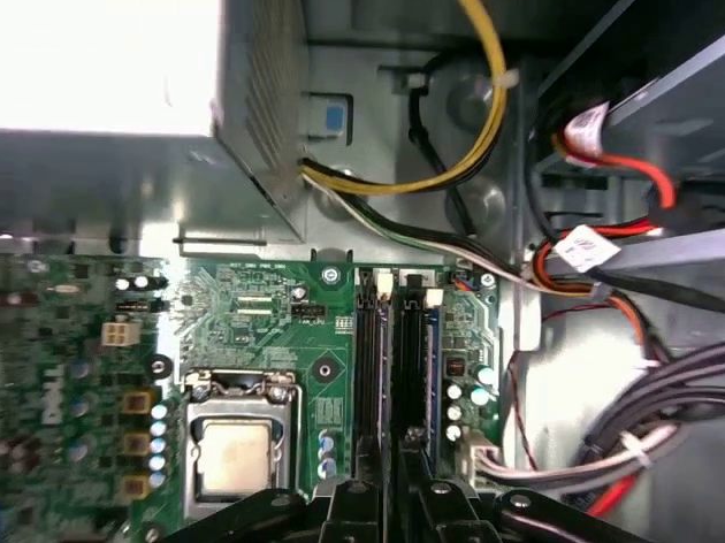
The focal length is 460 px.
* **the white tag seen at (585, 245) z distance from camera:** 14.0 centimeters.
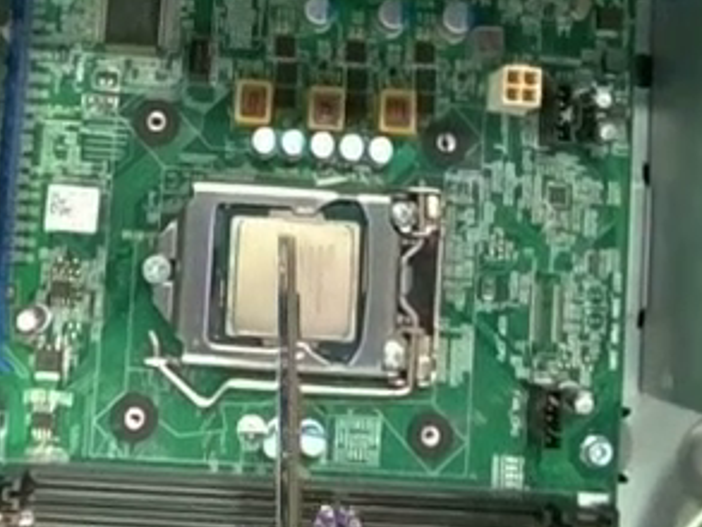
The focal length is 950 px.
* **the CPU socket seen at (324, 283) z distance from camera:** 23.9 centimeters.
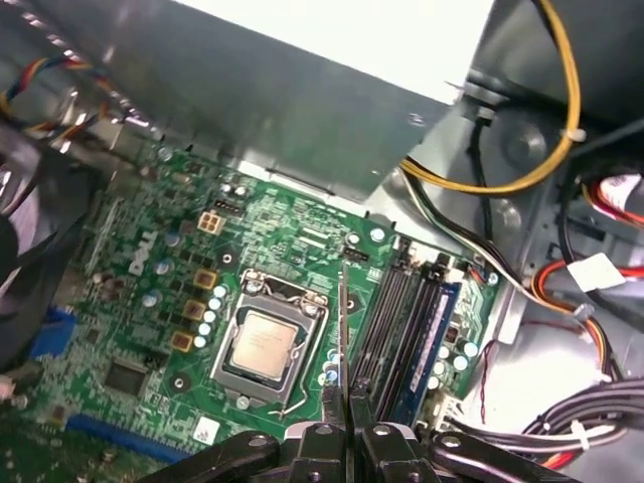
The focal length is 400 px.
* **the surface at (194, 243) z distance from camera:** 22.9 centimeters.
